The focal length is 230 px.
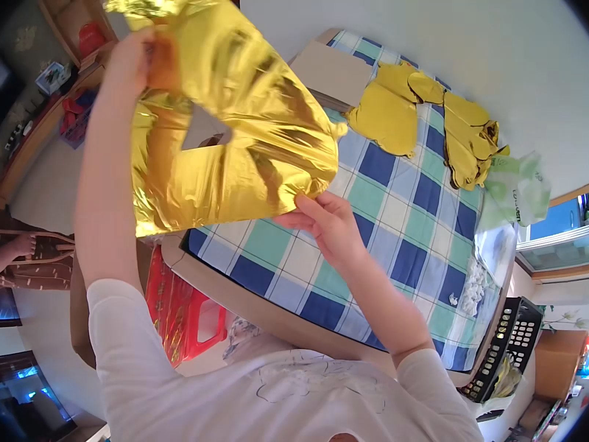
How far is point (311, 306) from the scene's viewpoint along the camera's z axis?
401 millimetres

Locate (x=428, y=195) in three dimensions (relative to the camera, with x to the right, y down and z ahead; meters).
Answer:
(0.321, -0.060, 0.474)

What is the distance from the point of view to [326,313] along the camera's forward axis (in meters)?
0.398

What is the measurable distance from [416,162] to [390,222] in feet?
0.589

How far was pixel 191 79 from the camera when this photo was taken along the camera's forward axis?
0.683 feet

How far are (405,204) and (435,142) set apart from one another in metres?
0.231

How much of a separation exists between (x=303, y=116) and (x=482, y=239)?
560mm

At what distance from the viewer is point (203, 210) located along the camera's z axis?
0.279 m

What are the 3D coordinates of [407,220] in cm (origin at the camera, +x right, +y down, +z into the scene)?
(24.8, 0.0, 45.5)

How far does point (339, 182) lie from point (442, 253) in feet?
0.984

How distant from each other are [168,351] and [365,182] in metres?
0.677

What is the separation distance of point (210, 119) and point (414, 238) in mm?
450

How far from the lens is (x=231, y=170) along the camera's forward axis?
260mm

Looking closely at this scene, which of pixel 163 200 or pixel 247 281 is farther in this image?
pixel 247 281

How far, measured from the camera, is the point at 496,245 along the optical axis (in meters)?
0.464

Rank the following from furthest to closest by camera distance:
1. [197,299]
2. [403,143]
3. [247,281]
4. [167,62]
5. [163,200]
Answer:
[197,299], [403,143], [247,281], [163,200], [167,62]

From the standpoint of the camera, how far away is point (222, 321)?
3.049ft

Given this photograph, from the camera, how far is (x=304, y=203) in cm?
27.8

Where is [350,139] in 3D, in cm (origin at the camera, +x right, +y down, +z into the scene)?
(12.7, -18.3, 47.8)

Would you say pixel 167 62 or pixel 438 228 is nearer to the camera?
pixel 167 62

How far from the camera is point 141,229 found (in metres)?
0.284

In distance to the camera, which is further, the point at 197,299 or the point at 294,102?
the point at 197,299

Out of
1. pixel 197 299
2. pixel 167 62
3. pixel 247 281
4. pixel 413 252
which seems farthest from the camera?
pixel 197 299
